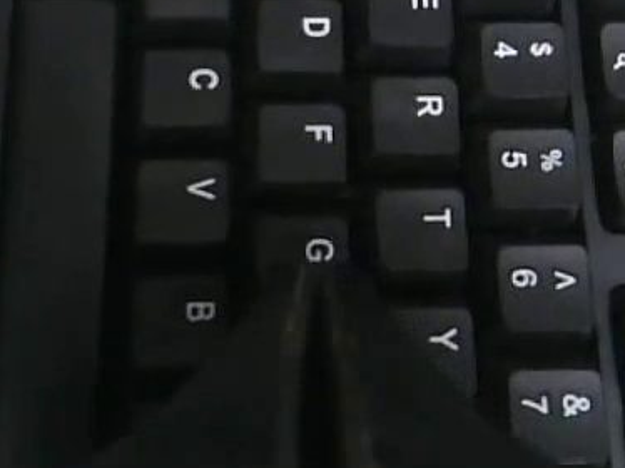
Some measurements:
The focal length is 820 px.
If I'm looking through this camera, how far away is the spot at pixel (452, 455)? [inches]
2.7
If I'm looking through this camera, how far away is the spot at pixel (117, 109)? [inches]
5.3
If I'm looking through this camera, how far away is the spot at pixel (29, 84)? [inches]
5.3
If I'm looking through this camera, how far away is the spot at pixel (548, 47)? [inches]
5.4
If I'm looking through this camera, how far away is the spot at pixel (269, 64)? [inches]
5.3
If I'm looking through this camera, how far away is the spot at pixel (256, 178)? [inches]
5.2
